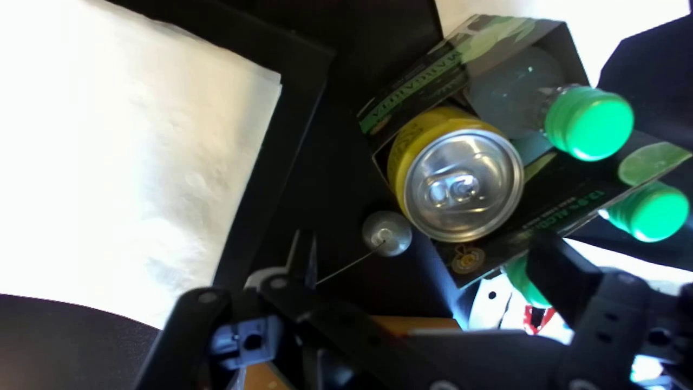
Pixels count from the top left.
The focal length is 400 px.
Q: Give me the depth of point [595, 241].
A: ~37.4 centimeters
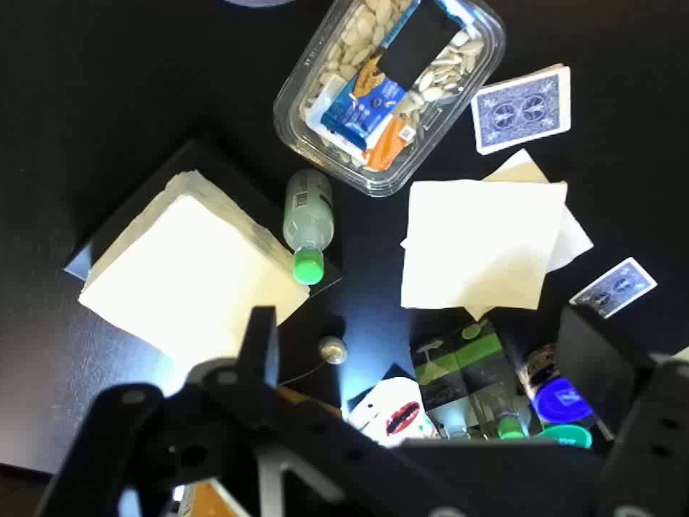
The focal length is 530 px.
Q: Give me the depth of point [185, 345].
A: ~55.9 centimeters
